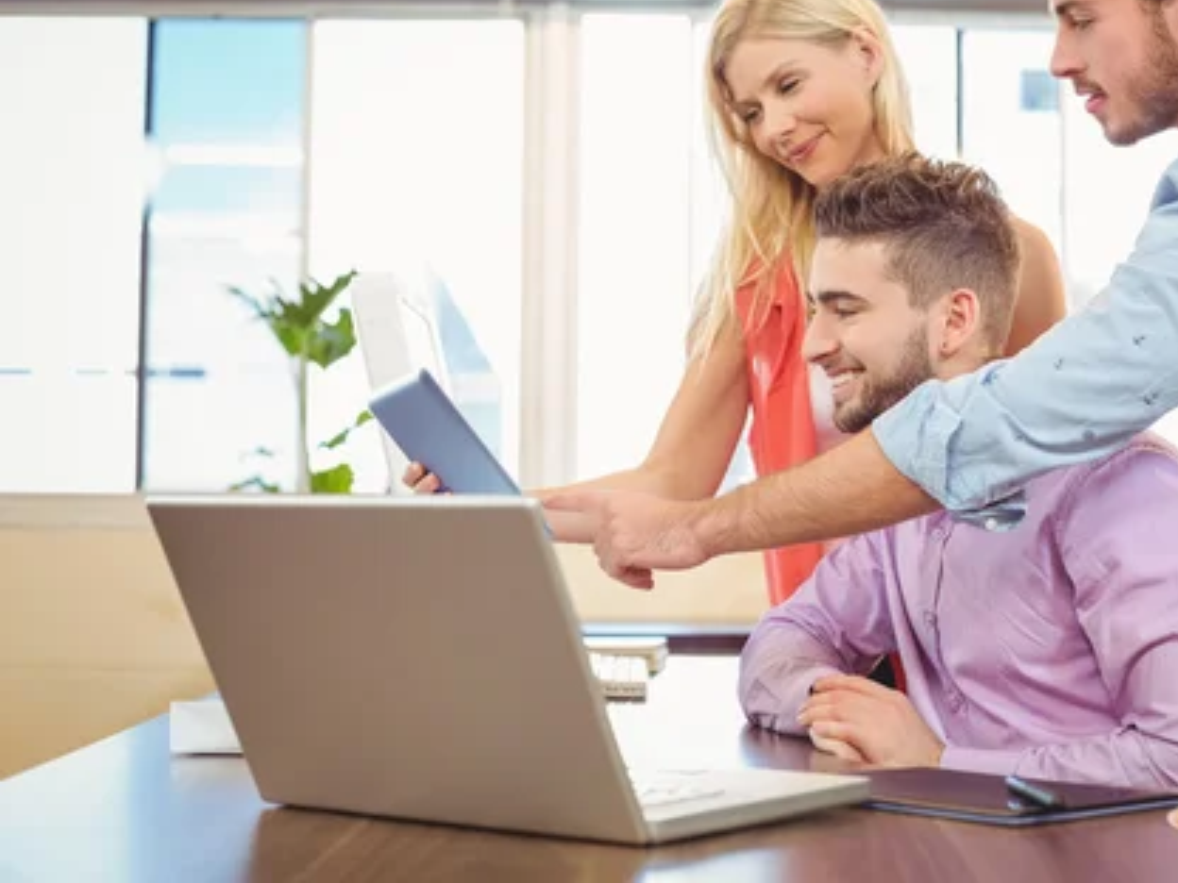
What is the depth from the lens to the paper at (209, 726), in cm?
157.6
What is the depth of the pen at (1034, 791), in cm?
121.2
